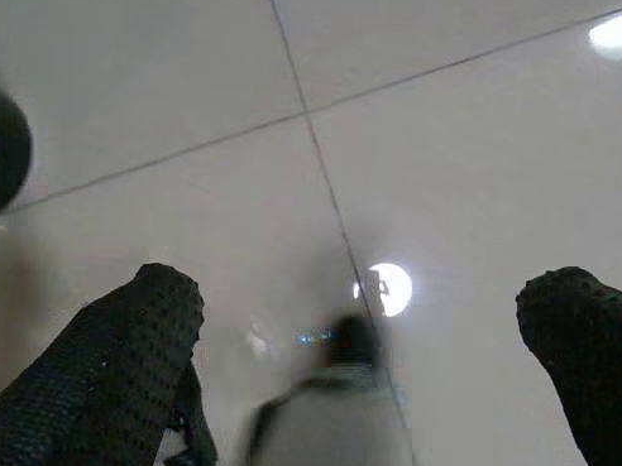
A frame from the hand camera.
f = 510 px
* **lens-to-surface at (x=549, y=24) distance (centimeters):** 61.5
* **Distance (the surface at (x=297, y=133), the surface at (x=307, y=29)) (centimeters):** 13.5
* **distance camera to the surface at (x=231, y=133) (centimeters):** 66.6
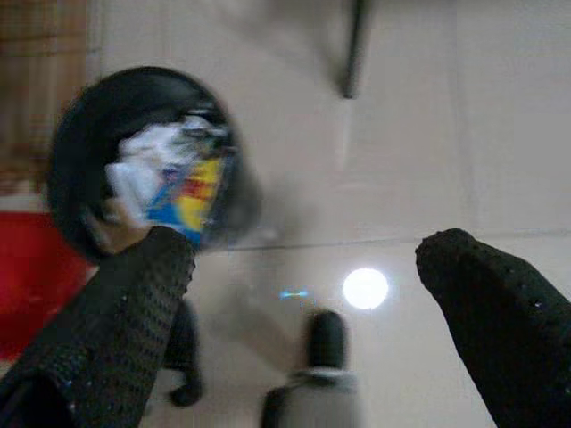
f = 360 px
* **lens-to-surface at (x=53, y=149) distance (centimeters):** 48.2
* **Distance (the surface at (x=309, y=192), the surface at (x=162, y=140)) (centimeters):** 27.1
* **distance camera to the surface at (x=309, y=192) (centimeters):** 66.0
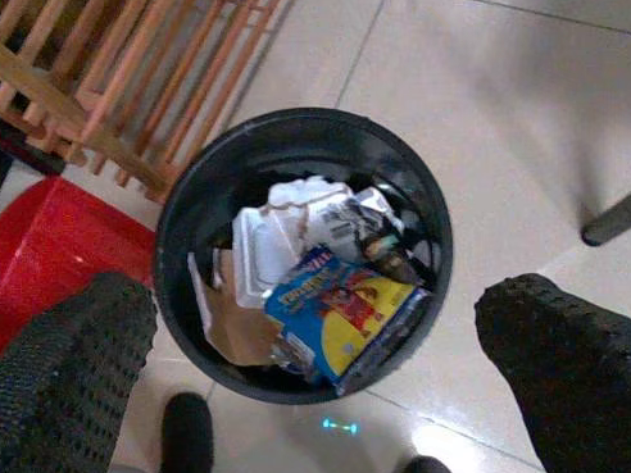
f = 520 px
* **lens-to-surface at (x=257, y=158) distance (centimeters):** 55.0
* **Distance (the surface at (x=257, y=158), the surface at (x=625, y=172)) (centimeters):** 45.6
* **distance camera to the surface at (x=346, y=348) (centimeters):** 43.6
